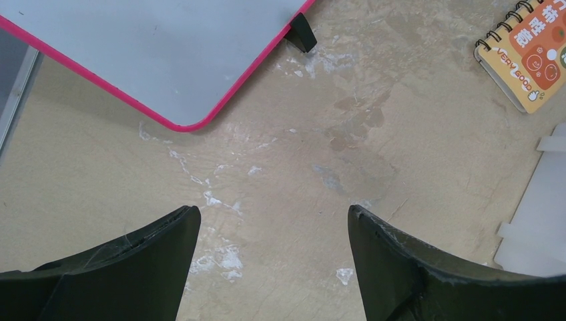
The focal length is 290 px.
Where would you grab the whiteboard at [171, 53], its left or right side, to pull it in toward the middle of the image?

right

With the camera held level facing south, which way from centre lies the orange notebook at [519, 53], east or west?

west

